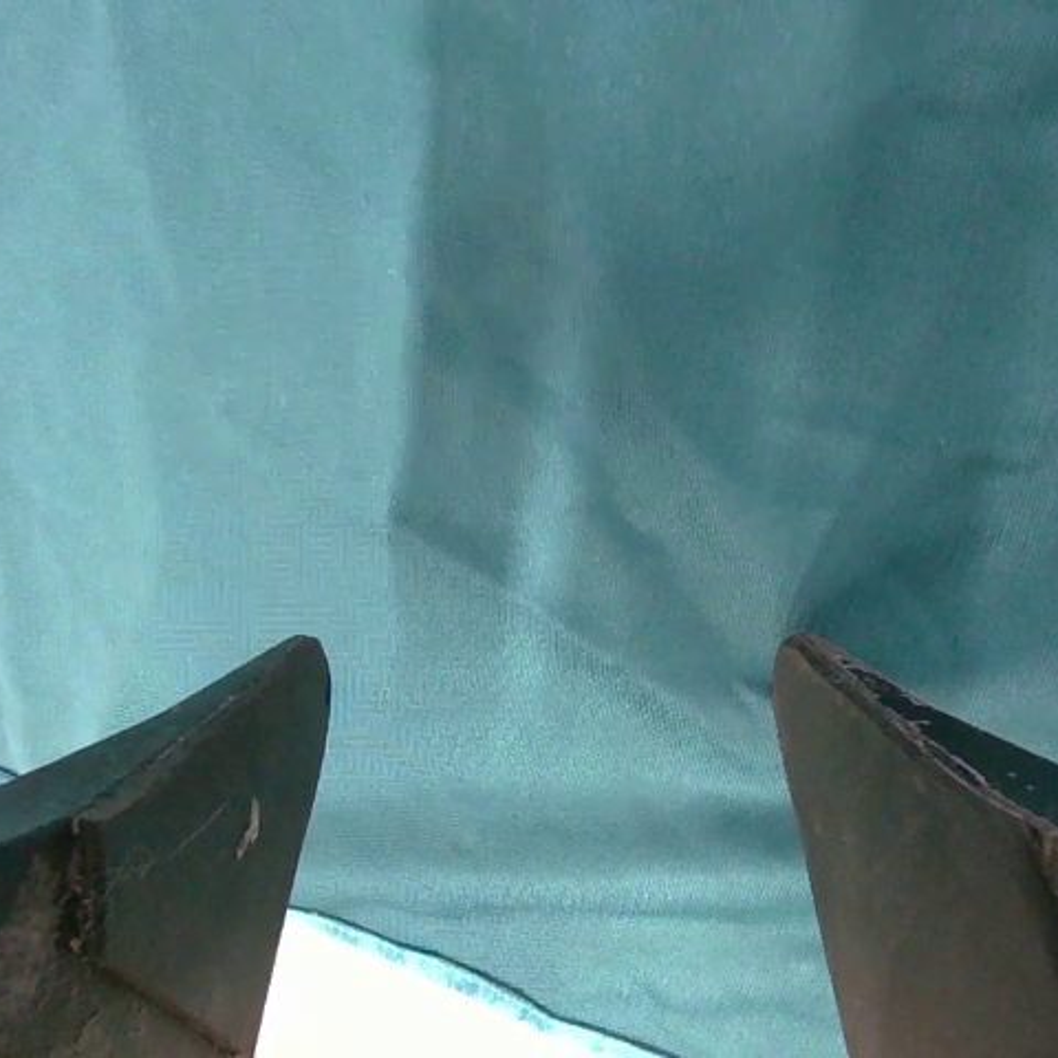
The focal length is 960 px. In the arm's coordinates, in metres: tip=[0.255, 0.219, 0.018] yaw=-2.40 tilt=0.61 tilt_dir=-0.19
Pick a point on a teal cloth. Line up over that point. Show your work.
Teal cloth: pixel (536, 342)
Going straight down, the gripper lands at: (589, 610)
Offset right in the image ~ -0.009 m
Offset up in the image ~ 0.045 m
Image right, in the arm's axes = (cos(yaw), sin(yaw)) = (cos(-2.40), sin(-2.40)) = (-0.737, -0.675)
Image up, in the arm's axes = (-sin(yaw), cos(yaw)) = (0.675, -0.737)
Move = offset right * image right + offset up * image up = -0.009 * (-0.737, -0.675) + 0.045 * (0.675, -0.737) = (0.037, -0.027) m
New position = tip + move = (0.255, 0.219) + (0.037, -0.027) = (0.292, 0.192) m
Length of the move = sqrt(0.037**2 + (-0.027)**2) = 0.046 m
Lined up to begin with (within 0.02 m)? 0.046 >= 0.02, so no
